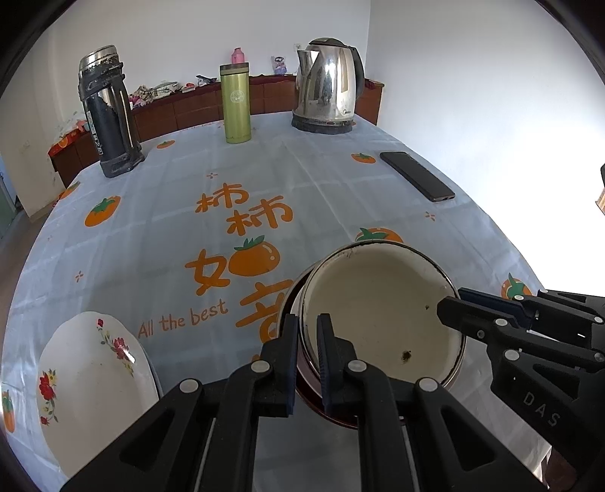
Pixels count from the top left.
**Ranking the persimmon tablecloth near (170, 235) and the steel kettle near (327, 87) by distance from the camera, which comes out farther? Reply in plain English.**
Of the persimmon tablecloth near (170, 235) and the steel kettle near (327, 87), the one farther from the camera is the steel kettle.

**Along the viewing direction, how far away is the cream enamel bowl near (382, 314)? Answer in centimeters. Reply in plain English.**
From the viewpoint of this photo, the cream enamel bowl near (382, 314) is 15.4 cm away.

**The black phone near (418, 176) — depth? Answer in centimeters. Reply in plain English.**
The distance from the camera to the black phone near (418, 176) is 37.1 cm.

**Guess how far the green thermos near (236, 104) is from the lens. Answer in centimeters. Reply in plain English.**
The camera is separated from the green thermos near (236, 104) by 38.7 cm.

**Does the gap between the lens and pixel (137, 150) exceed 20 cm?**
yes

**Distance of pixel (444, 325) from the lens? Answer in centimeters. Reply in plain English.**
The camera is separated from pixel (444, 325) by 12.4 cm.

